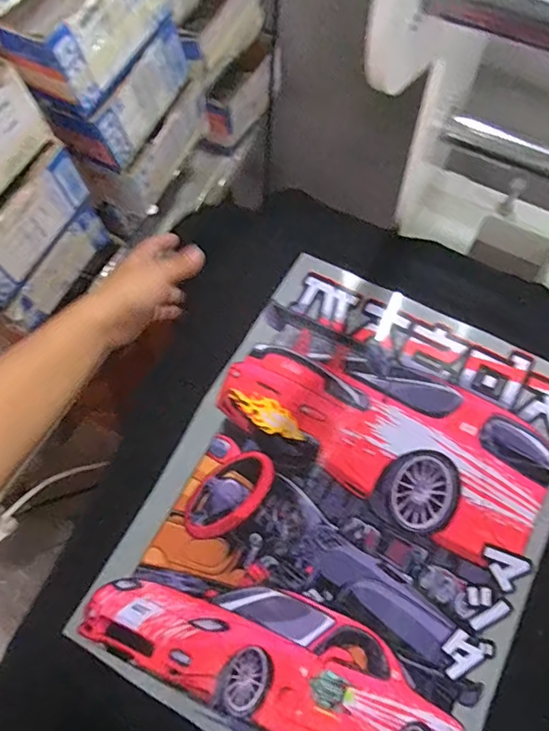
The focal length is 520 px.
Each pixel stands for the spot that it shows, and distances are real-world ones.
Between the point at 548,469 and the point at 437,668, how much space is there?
0.19 metres

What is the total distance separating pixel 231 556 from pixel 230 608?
4.0cm

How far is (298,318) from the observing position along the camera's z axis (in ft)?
1.69

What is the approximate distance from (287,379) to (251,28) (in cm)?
50.3

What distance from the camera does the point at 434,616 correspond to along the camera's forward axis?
41.8 cm

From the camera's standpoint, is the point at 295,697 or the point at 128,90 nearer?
the point at 295,697

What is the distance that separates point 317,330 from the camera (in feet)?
1.68

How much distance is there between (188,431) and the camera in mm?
479

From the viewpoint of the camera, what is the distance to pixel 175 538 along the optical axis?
0.45 m

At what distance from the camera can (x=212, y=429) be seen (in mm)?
481

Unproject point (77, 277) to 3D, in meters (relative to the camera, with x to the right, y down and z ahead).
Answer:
(-0.231, -0.104, 0.604)

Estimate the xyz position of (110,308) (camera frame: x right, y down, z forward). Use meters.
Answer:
(-0.147, -0.051, 0.461)

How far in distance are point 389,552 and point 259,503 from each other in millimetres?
118

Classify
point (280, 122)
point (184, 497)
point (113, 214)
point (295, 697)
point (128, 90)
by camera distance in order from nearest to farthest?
point (295, 697), point (184, 497), point (128, 90), point (113, 214), point (280, 122)

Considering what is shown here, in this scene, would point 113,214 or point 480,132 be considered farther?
point 113,214

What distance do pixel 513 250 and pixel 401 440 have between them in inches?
15.04

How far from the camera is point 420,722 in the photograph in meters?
0.39

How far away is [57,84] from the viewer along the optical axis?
466mm

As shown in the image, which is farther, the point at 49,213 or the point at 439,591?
the point at 49,213

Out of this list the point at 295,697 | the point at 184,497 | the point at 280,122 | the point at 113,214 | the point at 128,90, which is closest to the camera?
the point at 295,697

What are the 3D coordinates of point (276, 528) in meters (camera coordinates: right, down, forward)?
(0.001, 0.142, 0.449)

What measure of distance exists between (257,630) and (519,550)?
8.90 inches

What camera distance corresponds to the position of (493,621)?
41.1 cm
